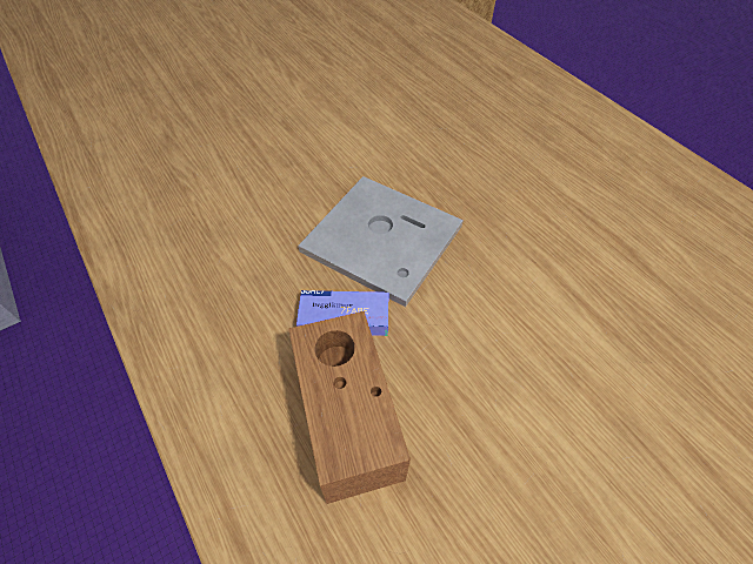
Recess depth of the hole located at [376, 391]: 13 mm
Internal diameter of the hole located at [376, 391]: 10 mm
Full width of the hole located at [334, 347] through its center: 40 mm
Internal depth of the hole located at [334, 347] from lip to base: 35 mm
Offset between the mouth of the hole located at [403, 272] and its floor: 6 mm
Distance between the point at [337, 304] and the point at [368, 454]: 201 mm
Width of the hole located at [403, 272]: 15 mm
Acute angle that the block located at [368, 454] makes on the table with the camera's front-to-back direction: 16 deg
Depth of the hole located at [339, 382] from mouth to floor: 10 mm
